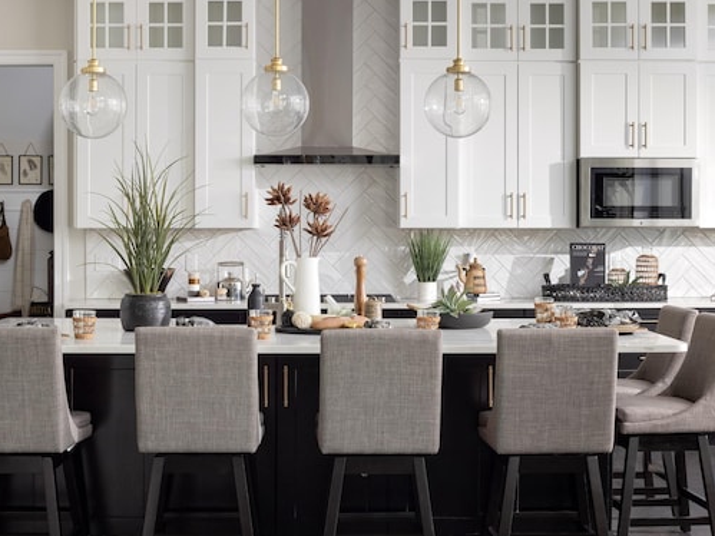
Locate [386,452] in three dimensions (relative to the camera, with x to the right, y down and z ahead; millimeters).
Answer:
(98, 630, 3054)

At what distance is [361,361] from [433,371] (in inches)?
9.7

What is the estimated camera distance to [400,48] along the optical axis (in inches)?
232

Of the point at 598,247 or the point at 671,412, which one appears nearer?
the point at 671,412

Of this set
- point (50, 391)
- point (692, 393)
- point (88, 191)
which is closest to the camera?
point (50, 391)

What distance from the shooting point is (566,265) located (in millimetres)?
6353

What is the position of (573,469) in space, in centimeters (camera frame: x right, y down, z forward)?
(77, 71, 319)

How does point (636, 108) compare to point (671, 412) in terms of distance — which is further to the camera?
point (636, 108)

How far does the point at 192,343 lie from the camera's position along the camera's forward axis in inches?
118

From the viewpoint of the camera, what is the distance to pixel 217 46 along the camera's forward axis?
19.1 ft

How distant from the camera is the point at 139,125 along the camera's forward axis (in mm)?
5843

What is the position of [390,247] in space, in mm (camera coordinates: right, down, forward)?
(231, -146, 6295)

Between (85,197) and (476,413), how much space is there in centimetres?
339

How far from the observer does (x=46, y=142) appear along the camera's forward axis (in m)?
8.21

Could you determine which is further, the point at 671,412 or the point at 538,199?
the point at 538,199

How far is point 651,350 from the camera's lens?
11.2 ft

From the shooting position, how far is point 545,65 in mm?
5963

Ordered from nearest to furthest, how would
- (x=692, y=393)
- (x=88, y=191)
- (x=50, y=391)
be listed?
1. (x=50, y=391)
2. (x=692, y=393)
3. (x=88, y=191)

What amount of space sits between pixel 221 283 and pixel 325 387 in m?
3.16

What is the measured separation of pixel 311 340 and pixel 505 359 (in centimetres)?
79

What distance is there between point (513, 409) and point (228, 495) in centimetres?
120

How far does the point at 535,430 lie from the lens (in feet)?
10.2

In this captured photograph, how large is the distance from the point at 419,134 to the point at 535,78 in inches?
33.6
